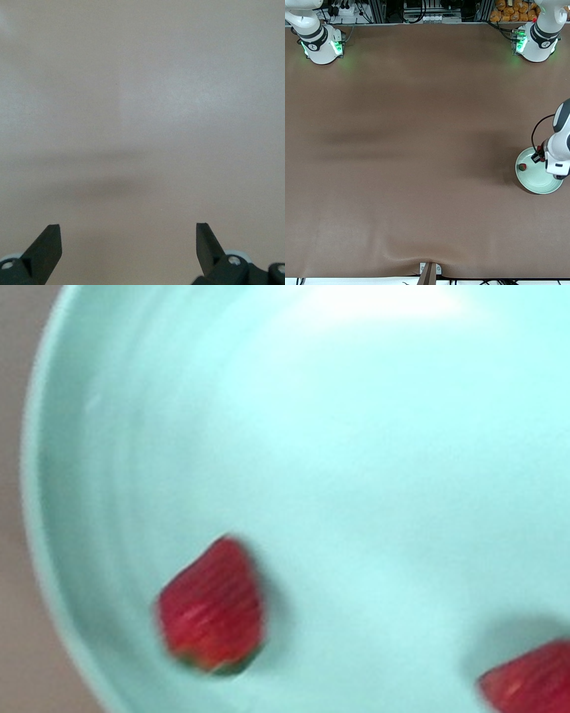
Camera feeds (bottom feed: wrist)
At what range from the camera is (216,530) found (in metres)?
0.221

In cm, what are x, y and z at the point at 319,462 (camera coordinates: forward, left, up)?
(21.0, -0.9, 1.0)

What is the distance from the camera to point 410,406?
20.1cm

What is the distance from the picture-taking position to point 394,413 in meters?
0.202

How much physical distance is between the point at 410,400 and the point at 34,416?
0.099 metres

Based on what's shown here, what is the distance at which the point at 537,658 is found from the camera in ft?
0.646

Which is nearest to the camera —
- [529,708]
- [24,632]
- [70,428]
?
[529,708]

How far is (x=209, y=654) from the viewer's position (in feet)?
0.695

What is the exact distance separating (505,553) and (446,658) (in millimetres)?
34

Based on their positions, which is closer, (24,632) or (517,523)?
(517,523)

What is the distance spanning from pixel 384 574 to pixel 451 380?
0.055 meters

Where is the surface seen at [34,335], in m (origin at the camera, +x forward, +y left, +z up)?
(0.230, 0.074, 0.048)

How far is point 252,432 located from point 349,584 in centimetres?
5.0

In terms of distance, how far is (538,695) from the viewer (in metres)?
0.190

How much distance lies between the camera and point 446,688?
0.213 meters

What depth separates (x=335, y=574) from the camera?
8.47 inches

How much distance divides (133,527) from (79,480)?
0.020 metres

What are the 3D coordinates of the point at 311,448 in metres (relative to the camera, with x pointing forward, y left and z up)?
(0.210, -0.007, 0.013)

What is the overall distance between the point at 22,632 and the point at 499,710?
0.154 metres

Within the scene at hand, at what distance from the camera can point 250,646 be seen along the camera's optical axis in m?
0.216

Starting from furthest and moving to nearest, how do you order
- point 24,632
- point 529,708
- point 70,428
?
point 24,632 > point 70,428 > point 529,708

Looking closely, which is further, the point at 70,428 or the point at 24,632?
the point at 24,632

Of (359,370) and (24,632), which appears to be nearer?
(359,370)
